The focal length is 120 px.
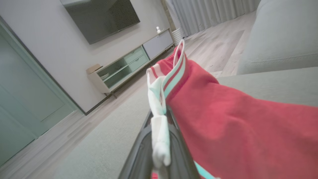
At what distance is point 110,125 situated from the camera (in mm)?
411

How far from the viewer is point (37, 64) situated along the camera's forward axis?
152.7cm

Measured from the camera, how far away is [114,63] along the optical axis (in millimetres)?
2038

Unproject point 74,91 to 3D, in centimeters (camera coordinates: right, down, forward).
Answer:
(-127.0, -11.7, 181.6)

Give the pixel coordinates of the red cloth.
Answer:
[223,124]

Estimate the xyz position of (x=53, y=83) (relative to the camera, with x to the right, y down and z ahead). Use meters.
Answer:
(-1.473, -0.226, 1.668)

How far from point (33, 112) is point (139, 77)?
6.413ft

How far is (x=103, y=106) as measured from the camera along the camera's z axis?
1.92 m

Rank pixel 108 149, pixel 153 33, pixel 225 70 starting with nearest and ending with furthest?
pixel 108 149 → pixel 225 70 → pixel 153 33

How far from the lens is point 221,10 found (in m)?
2.81

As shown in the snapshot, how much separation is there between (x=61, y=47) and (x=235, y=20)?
3.27 meters

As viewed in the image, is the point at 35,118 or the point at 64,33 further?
the point at 35,118

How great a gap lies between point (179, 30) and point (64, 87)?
2.75m

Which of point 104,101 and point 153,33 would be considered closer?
point 104,101

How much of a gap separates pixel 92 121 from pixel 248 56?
5.796 feet

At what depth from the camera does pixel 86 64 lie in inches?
75.32

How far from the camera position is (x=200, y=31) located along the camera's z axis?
335.5 centimetres

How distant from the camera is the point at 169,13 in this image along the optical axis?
2899 mm
